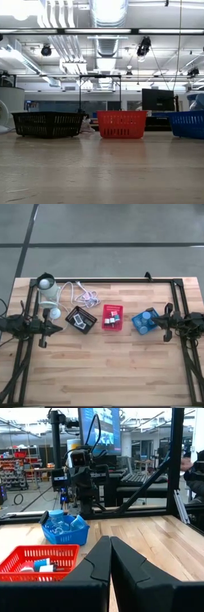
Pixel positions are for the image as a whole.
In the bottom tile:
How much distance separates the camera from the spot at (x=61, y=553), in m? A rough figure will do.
Roughly 0.46 m.
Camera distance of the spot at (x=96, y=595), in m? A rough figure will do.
Close to 0.04 m.
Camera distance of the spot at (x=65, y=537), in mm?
Depth: 529 mm.
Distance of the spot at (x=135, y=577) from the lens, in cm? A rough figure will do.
6 cm.
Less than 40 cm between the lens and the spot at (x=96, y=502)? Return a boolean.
false
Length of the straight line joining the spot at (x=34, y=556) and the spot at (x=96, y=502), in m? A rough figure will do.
Roughly 0.39 m in a straight line.
